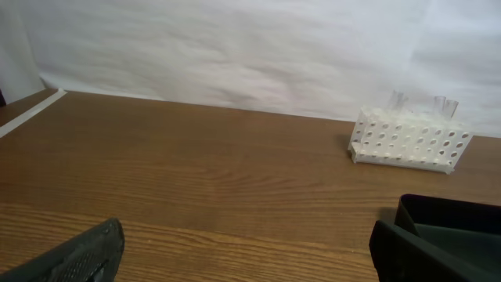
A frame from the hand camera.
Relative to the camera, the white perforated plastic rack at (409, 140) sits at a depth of 43.3cm.
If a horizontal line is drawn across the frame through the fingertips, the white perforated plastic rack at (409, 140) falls above it.
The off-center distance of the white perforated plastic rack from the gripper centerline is 26.2cm right.
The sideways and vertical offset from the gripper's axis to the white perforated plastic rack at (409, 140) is 26.2cm right and 11.8cm down.
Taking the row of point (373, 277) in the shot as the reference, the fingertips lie above it.
